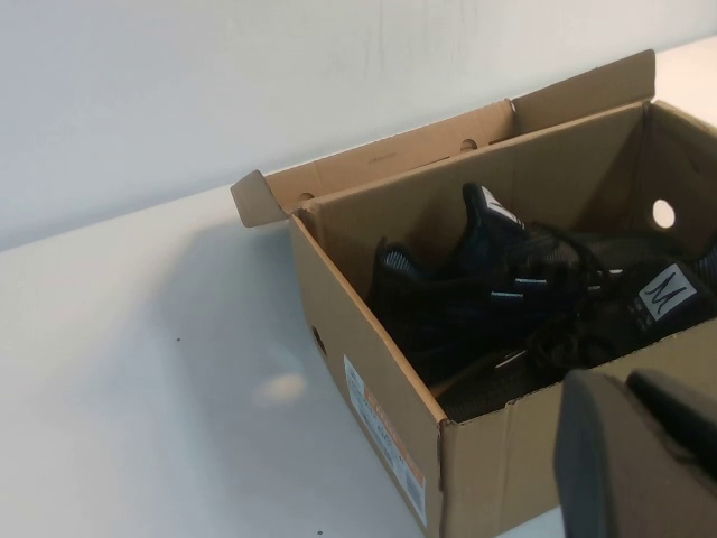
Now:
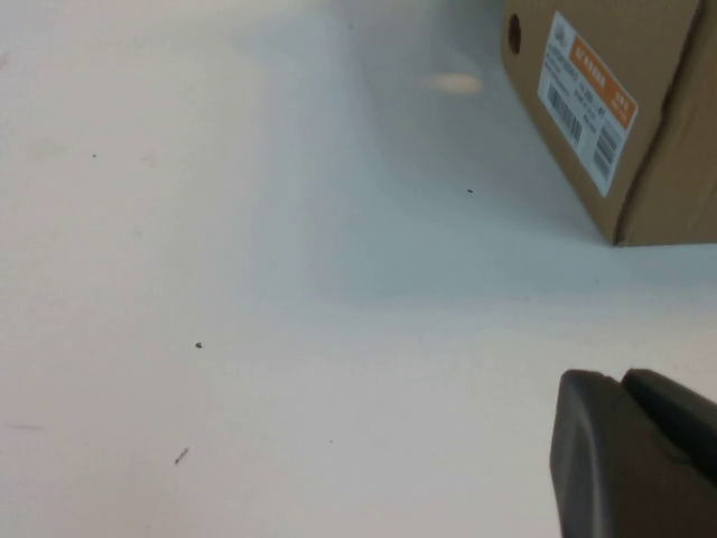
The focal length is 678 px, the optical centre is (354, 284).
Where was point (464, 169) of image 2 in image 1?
[308, 504]
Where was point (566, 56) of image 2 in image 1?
[362, 394]
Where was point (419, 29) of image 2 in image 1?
[238, 322]
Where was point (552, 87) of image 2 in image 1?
[360, 409]
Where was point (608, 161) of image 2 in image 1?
[418, 502]
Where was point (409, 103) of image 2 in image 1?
[246, 430]
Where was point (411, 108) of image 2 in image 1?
[249, 435]
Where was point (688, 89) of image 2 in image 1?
[454, 480]
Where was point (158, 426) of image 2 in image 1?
out of view
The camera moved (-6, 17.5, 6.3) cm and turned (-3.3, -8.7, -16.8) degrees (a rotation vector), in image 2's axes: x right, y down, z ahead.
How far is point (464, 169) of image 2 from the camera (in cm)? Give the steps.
Match in image 1: (308, 504)
Lens distortion: small
With the camera's turn undone = (308, 504) rotated by (3.3, 8.7, 16.8) degrees = (355, 454)
Parallax in y = 454 - 169 = 285 px
Pixels from centre = 454 - 284 = 170 px
Depth = (focal length * move down - pixels from centre * move ahead) / parallax = (678 * 17.5 - 170 * 6.3) / 285 = (11865 - 1071) / 285 = 10794 / 285 = 37.9 cm
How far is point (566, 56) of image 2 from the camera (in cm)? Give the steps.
Match in image 1: (362, 394)
Lens distortion: small
With the camera's turn undone = (362, 394) rotated by (3.3, 8.7, 16.8) degrees = (437, 368)
Parallax in y = 368 - 56 = 312 px
Pixels from centre = 368 - 284 = 84 px
Depth = (focal length * move down - pixels from centre * move ahead) / parallax = (678 * 17.5 - 84 * 6.3) / 312 = (11865 - 529.2) / 312 = 11335.8 / 312 = 36.3 cm
